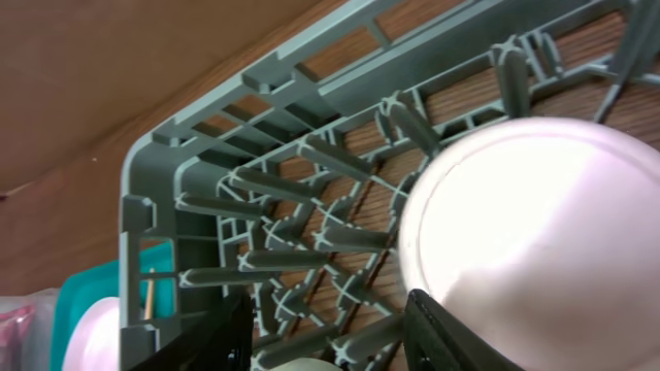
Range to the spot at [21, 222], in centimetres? 62.4 cm from the camera.
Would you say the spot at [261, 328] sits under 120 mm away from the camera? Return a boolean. false
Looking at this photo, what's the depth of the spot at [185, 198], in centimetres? The depth is 23.9 cm.
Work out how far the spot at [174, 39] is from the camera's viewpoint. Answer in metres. Maybe 0.349 m.
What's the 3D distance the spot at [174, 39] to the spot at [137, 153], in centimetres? Somewhere around 15.8 cm.
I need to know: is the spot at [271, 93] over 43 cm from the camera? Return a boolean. false
